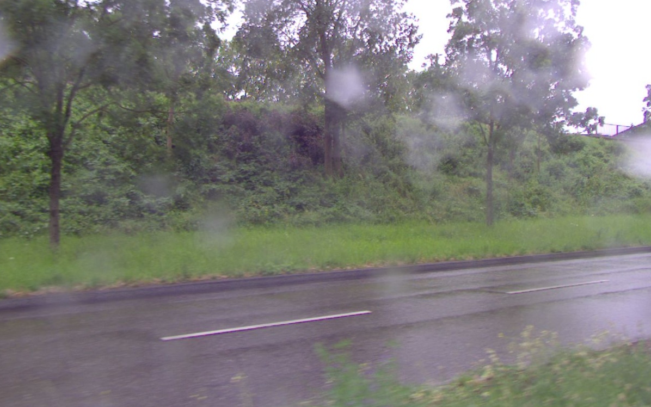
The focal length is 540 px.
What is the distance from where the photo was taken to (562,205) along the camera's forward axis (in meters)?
26.7

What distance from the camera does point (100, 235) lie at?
13280 mm

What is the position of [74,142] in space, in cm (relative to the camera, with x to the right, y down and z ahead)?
(-908, -209, 1858)

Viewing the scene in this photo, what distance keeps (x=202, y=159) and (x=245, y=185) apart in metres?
1.98

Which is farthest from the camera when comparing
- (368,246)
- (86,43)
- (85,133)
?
(85,133)

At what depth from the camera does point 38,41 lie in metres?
9.16

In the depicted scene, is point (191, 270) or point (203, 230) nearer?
point (191, 270)

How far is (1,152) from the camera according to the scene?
16.6 meters

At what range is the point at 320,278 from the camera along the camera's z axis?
35.9 feet

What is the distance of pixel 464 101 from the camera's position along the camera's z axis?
1657cm

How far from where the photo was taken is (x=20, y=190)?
15839 millimetres

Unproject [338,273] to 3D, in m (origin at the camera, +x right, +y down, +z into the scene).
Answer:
(0.24, 1.38, 11.21)

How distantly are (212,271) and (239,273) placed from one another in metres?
0.52

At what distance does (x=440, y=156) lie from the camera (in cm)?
2866

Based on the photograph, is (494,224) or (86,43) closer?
(86,43)

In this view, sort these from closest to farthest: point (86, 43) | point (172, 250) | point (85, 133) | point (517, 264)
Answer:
1. point (86, 43)
2. point (172, 250)
3. point (517, 264)
4. point (85, 133)

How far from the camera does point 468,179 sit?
2706 centimetres

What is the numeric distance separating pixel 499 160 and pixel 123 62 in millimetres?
26175

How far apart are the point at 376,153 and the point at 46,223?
1682cm

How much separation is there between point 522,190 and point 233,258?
68.4 ft

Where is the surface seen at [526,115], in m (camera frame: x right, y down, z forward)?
(7.21, -3.09, 20.01)

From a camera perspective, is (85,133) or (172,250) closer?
(172,250)

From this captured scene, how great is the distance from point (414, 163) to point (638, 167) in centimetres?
2201
